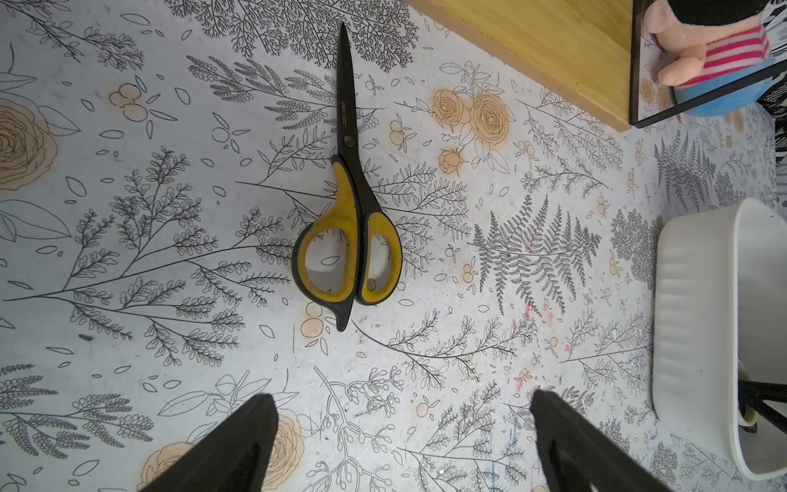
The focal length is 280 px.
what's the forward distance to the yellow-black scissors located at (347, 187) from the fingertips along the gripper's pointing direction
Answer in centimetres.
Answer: Roughly 10 cm
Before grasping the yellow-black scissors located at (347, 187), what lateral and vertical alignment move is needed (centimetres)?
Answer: Left 3 cm and up 4 cm
